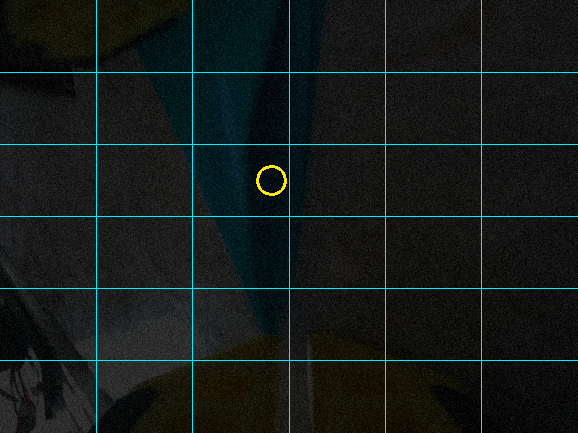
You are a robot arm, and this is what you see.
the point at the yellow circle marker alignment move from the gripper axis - left 6 mm and up 41 mm
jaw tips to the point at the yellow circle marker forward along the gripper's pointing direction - 19 mm
